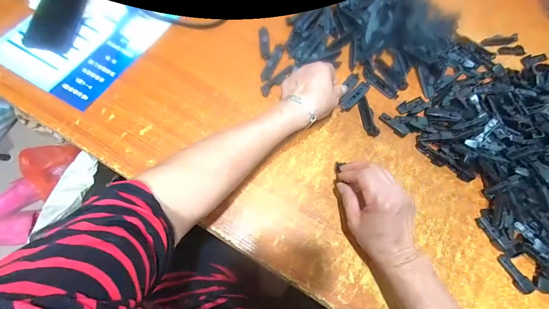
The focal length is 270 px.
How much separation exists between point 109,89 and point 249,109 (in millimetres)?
233

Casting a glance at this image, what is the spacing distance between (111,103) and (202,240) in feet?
0.877

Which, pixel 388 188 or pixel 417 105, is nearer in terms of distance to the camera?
pixel 388 188

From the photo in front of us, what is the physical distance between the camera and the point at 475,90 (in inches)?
18.79

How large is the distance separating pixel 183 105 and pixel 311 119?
21.7 cm

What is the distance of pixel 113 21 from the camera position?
503mm

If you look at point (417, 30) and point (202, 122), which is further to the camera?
point (417, 30)

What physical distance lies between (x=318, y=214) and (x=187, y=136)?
0.231 metres

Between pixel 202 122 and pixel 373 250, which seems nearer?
pixel 373 250

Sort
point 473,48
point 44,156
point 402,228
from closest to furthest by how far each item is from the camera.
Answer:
point 402,228 < point 473,48 < point 44,156

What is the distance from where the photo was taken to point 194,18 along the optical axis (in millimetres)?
511

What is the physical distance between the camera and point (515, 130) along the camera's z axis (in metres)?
0.421

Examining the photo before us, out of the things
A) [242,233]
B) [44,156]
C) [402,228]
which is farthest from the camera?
[44,156]

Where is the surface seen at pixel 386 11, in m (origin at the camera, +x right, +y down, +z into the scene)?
(0.210, -0.267, 0.507)

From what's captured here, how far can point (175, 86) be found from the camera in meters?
0.458

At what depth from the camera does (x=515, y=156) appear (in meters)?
0.410

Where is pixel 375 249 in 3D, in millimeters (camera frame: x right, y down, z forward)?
(118, 111, 316)

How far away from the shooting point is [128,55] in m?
0.472

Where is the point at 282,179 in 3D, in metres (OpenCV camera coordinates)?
(0.013, 0.037, 0.405)

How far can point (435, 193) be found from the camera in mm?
411

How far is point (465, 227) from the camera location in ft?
1.289

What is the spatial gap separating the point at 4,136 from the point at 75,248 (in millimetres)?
1217

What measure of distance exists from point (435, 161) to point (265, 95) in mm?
293
